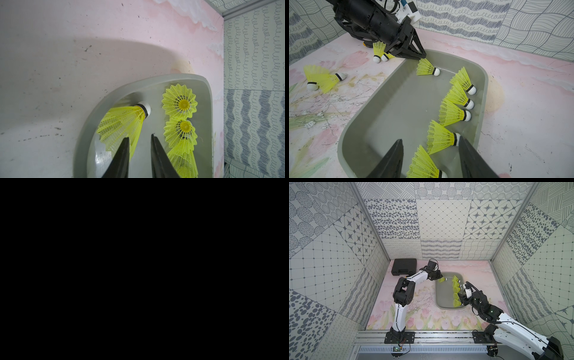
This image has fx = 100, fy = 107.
What distance is the box at pixel 407,100 from the robot's fingertips? (Unit: metres) Digits only.
0.224
